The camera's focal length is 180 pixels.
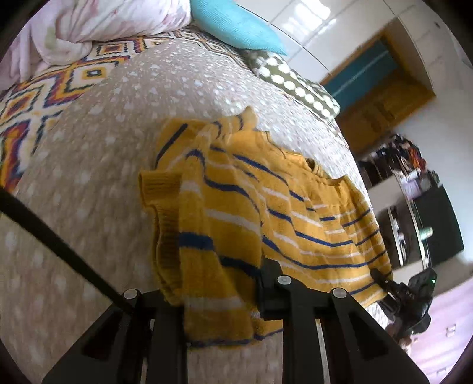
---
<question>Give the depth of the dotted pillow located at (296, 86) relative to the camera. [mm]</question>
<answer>527 mm.</answer>
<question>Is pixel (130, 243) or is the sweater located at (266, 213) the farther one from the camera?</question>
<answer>The sweater located at (266, 213).</answer>
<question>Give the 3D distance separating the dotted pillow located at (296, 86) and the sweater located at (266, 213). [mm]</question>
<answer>564 mm.</answer>
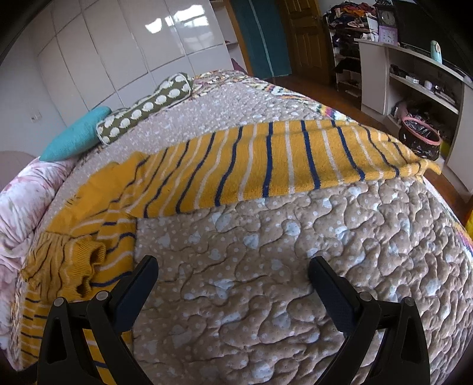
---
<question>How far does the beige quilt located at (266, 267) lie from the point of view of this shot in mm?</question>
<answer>117 mm.</answer>
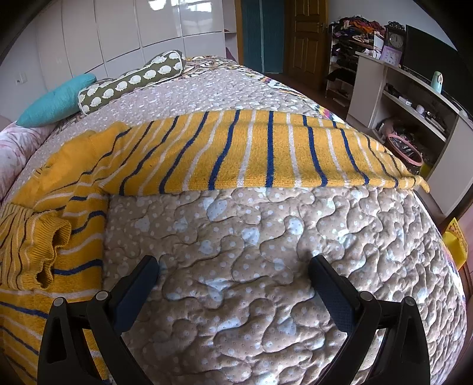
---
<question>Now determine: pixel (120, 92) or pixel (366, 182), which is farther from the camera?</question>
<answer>Pixel (120, 92).</answer>
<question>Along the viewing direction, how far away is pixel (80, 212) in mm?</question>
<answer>129 mm.</answer>
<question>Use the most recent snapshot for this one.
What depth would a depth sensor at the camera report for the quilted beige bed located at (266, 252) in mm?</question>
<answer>108 mm.</answer>
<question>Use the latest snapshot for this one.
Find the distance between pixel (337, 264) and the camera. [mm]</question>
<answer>99 mm.</answer>
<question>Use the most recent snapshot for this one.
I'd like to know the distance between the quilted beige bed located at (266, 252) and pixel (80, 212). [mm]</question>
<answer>171 mm.</answer>
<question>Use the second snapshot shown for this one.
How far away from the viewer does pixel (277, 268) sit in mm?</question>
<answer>114 mm.</answer>
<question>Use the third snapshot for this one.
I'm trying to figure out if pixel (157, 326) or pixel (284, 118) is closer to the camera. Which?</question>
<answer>Pixel (157, 326).</answer>
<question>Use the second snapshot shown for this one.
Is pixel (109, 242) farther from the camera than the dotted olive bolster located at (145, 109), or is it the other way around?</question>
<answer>The dotted olive bolster located at (145, 109).</answer>
